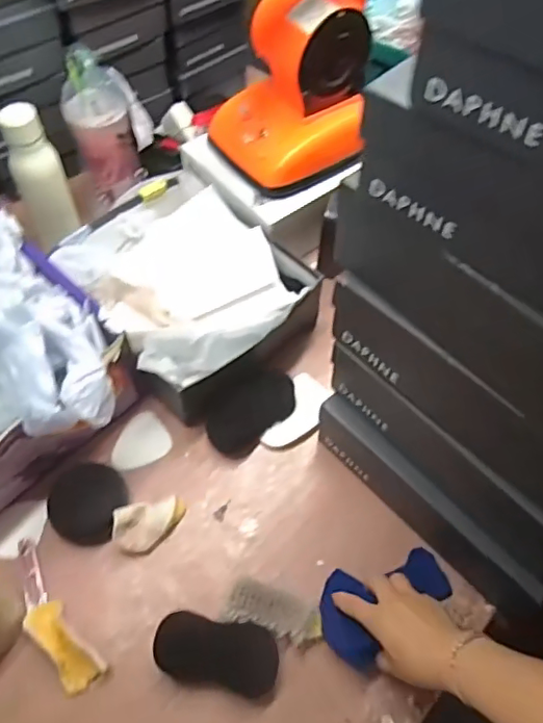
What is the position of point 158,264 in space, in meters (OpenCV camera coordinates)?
(-0.174, -0.149, 0.897)

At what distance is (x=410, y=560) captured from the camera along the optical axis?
0.671m

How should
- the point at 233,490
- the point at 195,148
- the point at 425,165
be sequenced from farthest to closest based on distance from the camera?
the point at 195,148
the point at 233,490
the point at 425,165

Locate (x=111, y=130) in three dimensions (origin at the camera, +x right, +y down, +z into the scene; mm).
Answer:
(-233, -335, 845)

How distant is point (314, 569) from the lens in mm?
668

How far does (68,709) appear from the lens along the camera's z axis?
0.591 meters

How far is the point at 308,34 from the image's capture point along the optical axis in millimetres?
738

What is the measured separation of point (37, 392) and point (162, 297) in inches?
14.13

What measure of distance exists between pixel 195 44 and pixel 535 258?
0.855 meters

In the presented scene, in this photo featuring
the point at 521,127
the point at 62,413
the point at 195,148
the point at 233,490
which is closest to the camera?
the point at 521,127

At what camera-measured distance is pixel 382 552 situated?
2.226 feet

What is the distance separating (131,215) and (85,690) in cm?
62.1

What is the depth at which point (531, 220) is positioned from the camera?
37.1cm

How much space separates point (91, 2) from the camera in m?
0.839

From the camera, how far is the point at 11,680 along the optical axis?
1.980 ft

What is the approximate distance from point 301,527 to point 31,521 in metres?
0.324

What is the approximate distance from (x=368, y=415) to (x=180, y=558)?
0.275 metres

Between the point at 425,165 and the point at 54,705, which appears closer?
the point at 425,165

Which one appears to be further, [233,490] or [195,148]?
[195,148]

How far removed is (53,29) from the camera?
0.841 m

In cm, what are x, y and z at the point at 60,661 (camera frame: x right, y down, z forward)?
(-21.8, 31.0, 59.9)

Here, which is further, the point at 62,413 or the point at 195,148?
the point at 195,148

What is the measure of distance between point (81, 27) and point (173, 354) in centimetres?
52.4
